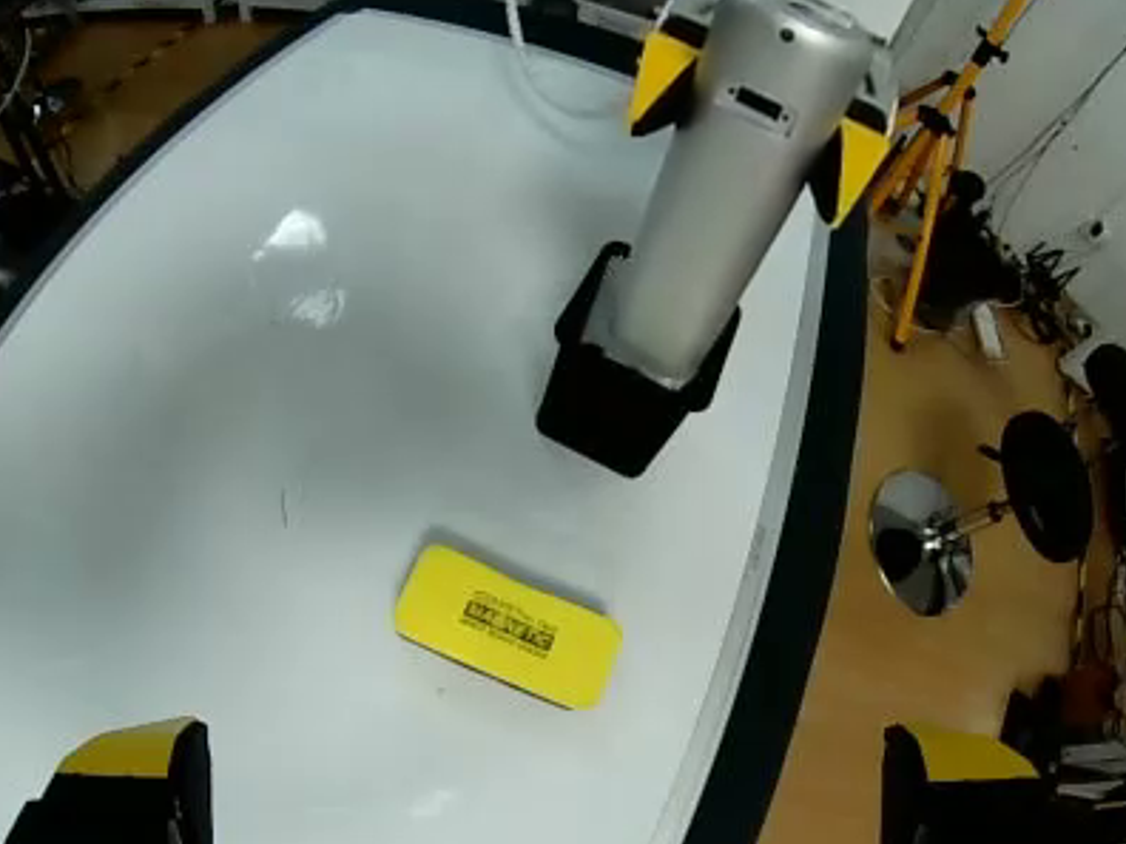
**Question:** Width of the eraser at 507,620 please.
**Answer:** 5.0 cm

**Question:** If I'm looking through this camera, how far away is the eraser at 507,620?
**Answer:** 28.5 cm

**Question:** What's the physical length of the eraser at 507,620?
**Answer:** 11.0 cm

